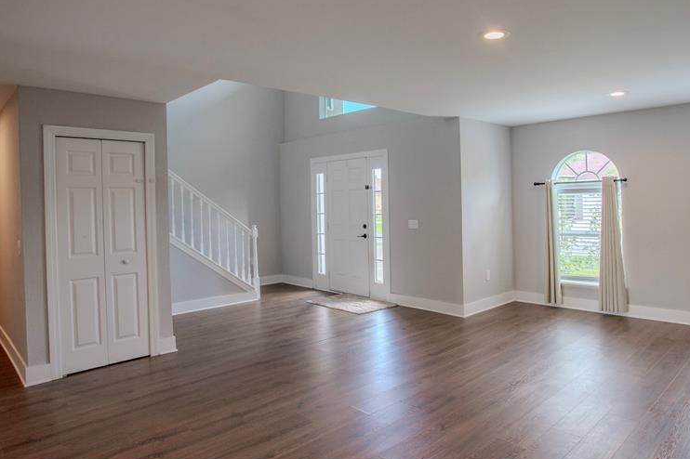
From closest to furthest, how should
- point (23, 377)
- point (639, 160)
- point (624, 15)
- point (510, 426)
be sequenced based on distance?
point (624, 15)
point (510, 426)
point (23, 377)
point (639, 160)

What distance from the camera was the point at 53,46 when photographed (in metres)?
3.07

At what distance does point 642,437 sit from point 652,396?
0.70 meters

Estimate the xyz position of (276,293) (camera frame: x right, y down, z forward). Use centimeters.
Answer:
(-107, 101, 785)

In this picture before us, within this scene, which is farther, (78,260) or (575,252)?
(575,252)

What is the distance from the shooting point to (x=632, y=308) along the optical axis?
17.9ft

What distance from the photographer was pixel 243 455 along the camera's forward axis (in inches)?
113

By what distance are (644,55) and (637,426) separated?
2508 mm

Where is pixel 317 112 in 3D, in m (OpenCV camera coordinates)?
(-0.44, -1.95, 7.99)

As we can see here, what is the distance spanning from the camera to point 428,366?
4.16 meters

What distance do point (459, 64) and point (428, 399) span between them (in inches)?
96.9

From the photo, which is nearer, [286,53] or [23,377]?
[286,53]

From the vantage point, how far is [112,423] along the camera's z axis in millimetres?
3407

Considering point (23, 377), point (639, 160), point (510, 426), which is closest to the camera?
point (510, 426)

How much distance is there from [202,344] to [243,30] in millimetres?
3436

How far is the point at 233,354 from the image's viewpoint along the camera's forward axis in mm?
4747

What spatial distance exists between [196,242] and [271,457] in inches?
207

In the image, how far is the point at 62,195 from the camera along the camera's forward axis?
14.2ft

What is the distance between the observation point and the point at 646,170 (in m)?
5.23

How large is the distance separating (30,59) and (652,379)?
199 inches

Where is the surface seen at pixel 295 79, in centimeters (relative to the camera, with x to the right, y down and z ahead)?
(-39, -121, 386)

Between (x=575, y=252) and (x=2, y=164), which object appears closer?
(x=2, y=164)

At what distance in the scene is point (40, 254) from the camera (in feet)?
13.9
